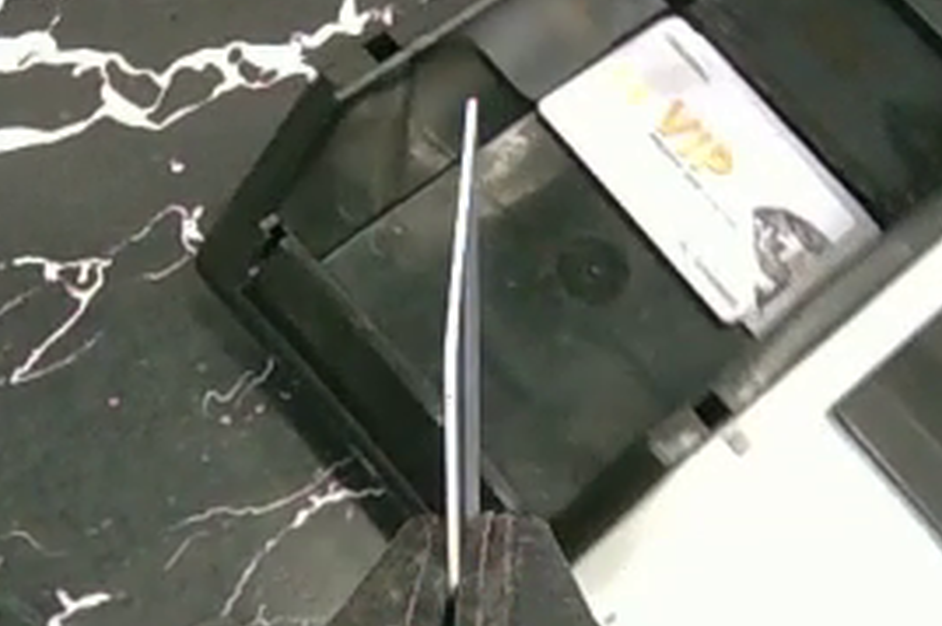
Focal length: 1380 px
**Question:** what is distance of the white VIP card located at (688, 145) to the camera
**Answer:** It's roughly 40.3 centimetres from the lens.

